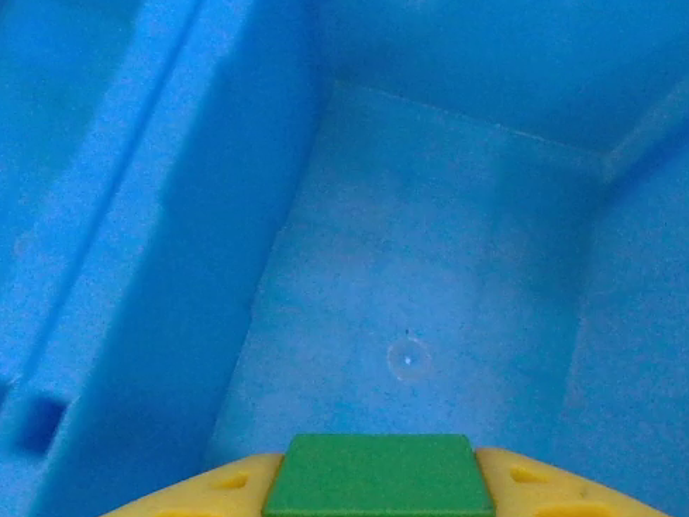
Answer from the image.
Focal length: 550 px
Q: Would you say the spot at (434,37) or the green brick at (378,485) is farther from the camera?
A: I'd go with the spot at (434,37).
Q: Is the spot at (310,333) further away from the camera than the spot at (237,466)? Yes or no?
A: yes
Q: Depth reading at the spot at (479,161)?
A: It's 235 mm away.
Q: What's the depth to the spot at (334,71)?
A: Its depth is about 234 mm.
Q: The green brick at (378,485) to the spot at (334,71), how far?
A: I get 195 mm.
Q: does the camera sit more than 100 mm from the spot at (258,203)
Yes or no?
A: yes
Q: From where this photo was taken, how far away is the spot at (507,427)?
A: It's about 204 mm away.
